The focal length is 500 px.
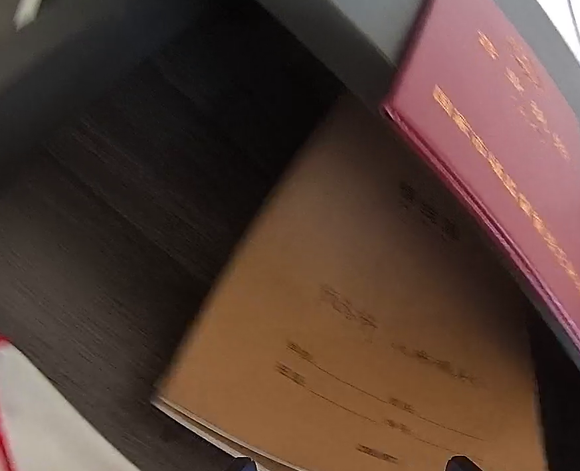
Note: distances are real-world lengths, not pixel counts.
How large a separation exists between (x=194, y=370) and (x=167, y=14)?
163 millimetres

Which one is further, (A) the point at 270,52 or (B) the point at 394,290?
(A) the point at 270,52

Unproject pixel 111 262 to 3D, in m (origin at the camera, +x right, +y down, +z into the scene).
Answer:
(-0.083, 0.009, 0.221)

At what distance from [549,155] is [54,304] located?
234 millimetres

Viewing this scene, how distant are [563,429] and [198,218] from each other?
0.411 m

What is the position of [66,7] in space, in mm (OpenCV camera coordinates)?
(-81, -86, 153)

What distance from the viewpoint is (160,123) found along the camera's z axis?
267mm

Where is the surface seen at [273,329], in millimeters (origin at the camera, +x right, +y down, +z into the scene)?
(-8, 43, 228)

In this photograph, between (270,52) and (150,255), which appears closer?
(150,255)

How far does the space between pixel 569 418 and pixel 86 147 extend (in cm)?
48.6

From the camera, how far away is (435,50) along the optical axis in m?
0.167

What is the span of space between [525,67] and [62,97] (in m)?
0.234

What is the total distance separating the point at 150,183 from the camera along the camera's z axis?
25.0 cm

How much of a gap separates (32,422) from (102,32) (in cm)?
14.7

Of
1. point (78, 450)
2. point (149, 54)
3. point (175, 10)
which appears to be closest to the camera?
point (78, 450)

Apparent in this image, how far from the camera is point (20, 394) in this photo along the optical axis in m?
0.169

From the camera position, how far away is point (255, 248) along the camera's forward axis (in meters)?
0.239

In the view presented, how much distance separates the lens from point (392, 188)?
33.0 cm

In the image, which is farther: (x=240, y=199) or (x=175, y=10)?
(x=240, y=199)

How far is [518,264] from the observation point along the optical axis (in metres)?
0.151

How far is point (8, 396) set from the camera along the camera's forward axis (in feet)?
0.546

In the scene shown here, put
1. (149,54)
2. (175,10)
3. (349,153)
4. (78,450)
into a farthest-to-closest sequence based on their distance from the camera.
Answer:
(349,153) → (149,54) → (175,10) → (78,450)

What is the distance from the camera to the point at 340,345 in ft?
0.817
